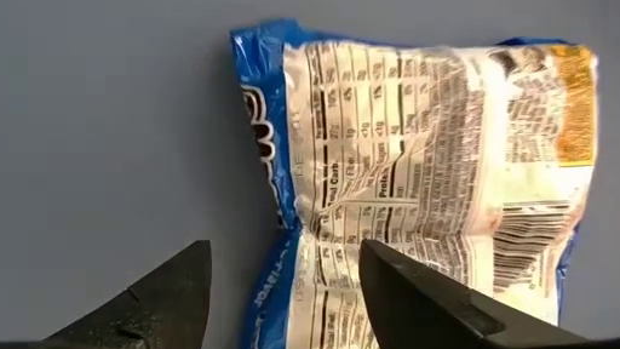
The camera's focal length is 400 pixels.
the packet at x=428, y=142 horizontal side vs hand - right
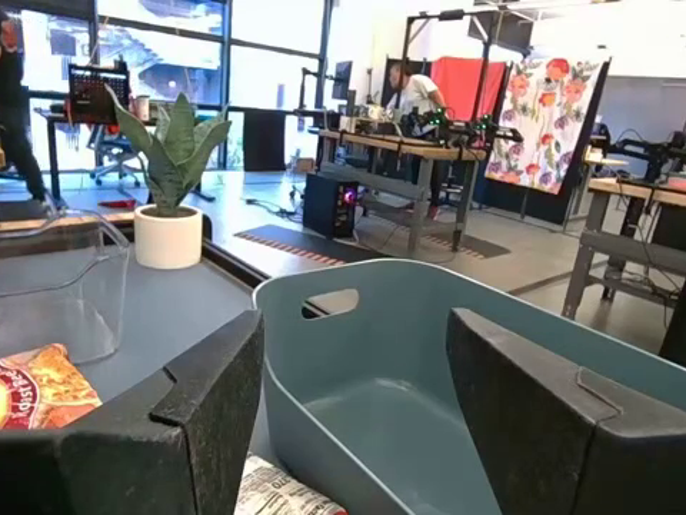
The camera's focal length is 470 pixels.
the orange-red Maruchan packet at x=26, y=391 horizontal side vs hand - left
